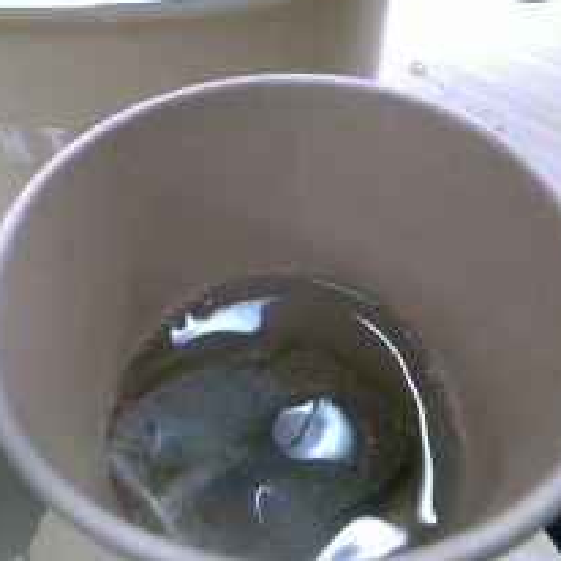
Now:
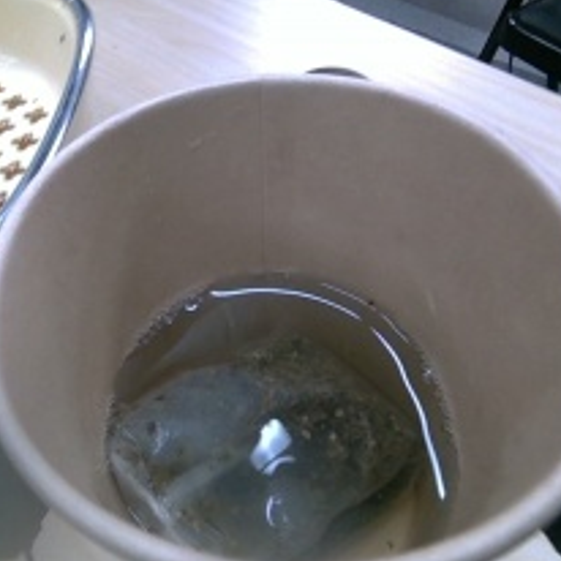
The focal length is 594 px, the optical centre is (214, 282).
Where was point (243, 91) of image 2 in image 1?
moved
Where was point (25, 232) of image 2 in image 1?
on the gripper
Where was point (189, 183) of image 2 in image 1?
moved
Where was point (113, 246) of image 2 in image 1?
moved
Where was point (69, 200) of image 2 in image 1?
on the gripper
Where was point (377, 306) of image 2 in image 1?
moved
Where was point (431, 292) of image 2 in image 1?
moved
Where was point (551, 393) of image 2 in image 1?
on the gripper
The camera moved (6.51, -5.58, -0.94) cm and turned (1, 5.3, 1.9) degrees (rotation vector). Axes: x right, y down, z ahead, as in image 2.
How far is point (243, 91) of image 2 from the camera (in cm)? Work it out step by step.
Same point in image 1: it moved, so can't triangulate
Depth by eye ≈ 9.0 cm
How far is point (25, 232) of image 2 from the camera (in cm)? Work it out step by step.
Same point in image 1: it moves with the camera, so can't triangulate
Depth by eye ≈ 7.6 cm
